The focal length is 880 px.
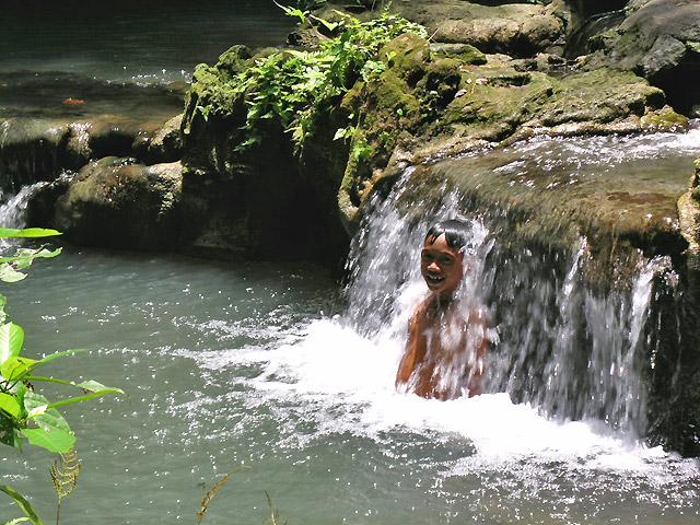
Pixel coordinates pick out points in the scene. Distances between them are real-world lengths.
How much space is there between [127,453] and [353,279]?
2714mm

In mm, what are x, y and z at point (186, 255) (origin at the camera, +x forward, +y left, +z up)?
(8719, 1628, 71)

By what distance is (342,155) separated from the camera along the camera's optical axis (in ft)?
24.4

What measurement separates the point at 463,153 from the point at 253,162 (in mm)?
2418

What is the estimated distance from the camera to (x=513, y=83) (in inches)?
293

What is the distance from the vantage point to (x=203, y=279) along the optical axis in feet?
26.1

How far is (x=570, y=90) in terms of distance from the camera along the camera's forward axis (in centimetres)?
691

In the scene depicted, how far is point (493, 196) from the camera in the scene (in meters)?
5.68

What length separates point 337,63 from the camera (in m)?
7.45

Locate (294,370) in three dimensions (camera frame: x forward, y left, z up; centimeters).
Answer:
(582, 37, -72)

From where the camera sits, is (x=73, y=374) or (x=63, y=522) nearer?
(x=63, y=522)

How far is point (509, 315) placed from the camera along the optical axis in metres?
5.38

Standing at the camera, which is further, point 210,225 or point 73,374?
point 210,225

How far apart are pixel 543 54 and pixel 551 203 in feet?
19.8

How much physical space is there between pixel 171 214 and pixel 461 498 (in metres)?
5.45

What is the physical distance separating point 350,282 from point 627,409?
285cm

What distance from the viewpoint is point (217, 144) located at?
849 centimetres

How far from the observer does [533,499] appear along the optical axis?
3.99 meters

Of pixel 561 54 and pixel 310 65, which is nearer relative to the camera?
pixel 310 65

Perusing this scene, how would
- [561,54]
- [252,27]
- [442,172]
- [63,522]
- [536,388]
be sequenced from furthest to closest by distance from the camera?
[252,27] > [561,54] > [442,172] > [536,388] > [63,522]

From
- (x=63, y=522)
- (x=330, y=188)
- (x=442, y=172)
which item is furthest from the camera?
(x=330, y=188)

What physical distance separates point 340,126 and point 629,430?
149 inches

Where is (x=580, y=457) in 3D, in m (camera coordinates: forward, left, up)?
(4.41, -1.16, -0.98)
